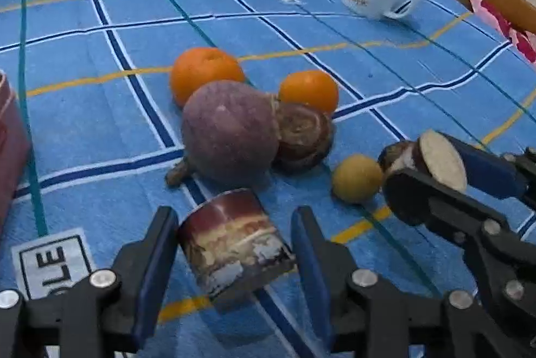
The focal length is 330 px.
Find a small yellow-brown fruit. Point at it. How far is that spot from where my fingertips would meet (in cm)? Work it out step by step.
Where the fingertips would meet: at (233, 217), depth ≈ 13.1 cm
Small yellow-brown fruit: at (356, 177), depth ≈ 16.1 cm
Ahead = object depth − fingertip depth = 16.1 − 13.1 = 3.0 cm
Right of the fingertips ≈ 6.3 cm
Down from the fingertips ≈ -1.1 cm
Total distance = √(ahead² + right² + down²) = √(3.0² + 6.3² + (-1.1)²) = 7.1 cm
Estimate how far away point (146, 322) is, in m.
0.07
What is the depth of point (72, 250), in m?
0.12
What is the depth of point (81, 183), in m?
0.15
